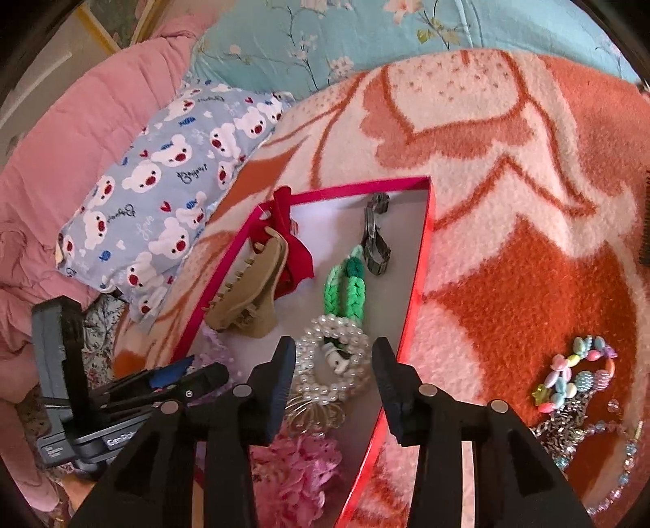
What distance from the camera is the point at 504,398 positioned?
10.4 centimetres

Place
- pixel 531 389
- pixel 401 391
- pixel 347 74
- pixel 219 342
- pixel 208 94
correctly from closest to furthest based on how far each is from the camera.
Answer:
pixel 401 391
pixel 531 389
pixel 219 342
pixel 347 74
pixel 208 94

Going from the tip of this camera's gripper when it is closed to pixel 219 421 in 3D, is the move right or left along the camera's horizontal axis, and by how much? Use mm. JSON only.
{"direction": "left", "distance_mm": 34}

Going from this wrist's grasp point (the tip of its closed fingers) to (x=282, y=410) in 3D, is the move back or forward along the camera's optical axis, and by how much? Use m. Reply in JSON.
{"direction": "back", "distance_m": 0.047}

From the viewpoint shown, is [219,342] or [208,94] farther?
[208,94]

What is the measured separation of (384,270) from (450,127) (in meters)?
0.20

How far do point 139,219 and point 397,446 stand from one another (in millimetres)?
440

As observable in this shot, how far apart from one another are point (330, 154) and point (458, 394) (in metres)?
0.31

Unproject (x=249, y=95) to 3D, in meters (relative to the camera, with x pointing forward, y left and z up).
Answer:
(0.408, 0.170, 0.393)

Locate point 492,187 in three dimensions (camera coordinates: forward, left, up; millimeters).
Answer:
(173, -141, 79)

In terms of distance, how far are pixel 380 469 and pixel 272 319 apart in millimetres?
139

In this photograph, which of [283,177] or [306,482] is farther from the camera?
[283,177]

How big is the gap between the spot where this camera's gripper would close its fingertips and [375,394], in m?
0.04

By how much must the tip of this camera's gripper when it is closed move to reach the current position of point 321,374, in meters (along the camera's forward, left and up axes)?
(0.026, 0.006, -0.025)

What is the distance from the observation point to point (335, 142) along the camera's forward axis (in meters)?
0.32

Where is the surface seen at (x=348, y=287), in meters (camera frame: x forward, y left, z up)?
(0.170, -0.013, -0.005)

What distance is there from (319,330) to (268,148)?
41.4cm

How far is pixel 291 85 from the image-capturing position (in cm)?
40.6

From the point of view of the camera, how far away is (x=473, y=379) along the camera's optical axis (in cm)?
11.8

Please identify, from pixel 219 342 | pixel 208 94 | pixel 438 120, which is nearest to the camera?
pixel 219 342

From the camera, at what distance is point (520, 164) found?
0.17m

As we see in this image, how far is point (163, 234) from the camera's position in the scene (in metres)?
0.34

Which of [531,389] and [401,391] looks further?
[531,389]

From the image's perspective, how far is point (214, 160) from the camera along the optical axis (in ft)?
1.25

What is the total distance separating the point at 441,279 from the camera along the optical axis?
159 millimetres

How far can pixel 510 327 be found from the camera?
12.2 cm

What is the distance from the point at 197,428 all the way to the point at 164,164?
0.43 meters
